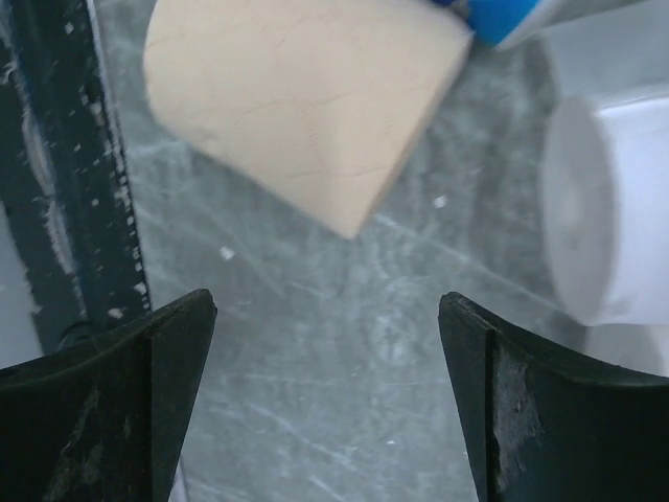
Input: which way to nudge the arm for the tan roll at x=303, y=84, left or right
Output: It's left for the tan roll at x=303, y=84.
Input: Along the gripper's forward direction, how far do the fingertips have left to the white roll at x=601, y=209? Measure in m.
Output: About 0.032 metres along the axis.
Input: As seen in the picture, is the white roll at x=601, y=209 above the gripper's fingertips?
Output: Yes.
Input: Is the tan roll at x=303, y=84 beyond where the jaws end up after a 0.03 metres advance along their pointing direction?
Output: yes
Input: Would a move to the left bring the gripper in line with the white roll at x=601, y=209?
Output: no
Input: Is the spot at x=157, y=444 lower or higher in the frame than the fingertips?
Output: In the frame, the spot at x=157, y=444 appears lower than the fingertips.
